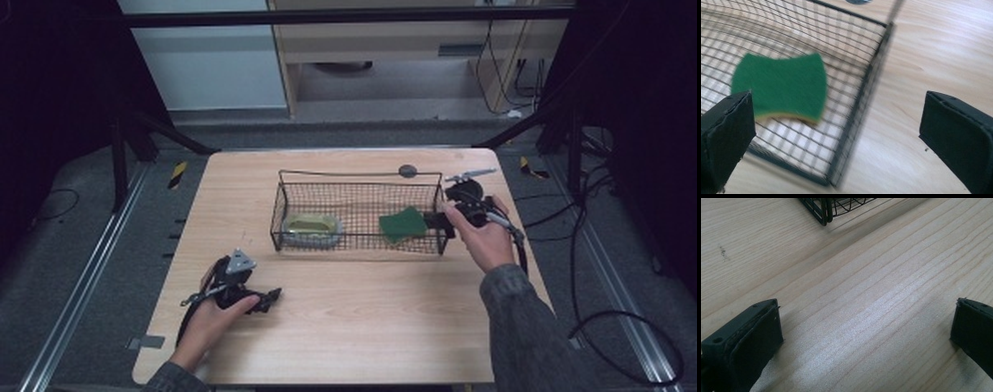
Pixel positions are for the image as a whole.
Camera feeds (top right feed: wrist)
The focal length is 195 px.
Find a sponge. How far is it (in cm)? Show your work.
Pixel: (781, 86)
Edge pixels: (730, 89), (826, 89)
Apparent size = 826 − 730 = 96 px
True size ≈ 10.2 cm
Depth = focal length × true size / apparent size = 195 × 10.2 / 96 = 20.7 cm
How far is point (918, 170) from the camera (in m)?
0.193
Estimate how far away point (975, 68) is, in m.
0.241
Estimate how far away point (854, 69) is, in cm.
24.0
